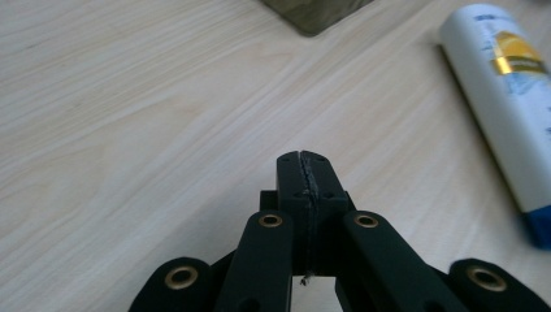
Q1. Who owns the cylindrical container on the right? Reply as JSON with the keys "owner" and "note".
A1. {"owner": null, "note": "The photo can't show who owns it."}

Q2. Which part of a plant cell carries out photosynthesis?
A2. The chloroplast

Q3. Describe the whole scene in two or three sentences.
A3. A black gripper reaches in from the bottom of the view over a pale surface with a wood-grain pattern. A white cylindrical container with a blue end and some yellow on its label lies on the right. Part of a dark olive-brown object is visible at the top edge.

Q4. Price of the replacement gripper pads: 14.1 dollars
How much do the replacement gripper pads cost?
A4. 14.1 dollars

Q5. Compute the depth of the bottle @ (513, 98) in camera coordinates.
A5. 161 mm

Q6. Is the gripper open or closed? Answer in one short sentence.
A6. The gripper is closed.

Q7. Check whether the distance from the camera to the spot at pixel (278, 116) is below 80 mm.
A7. nope

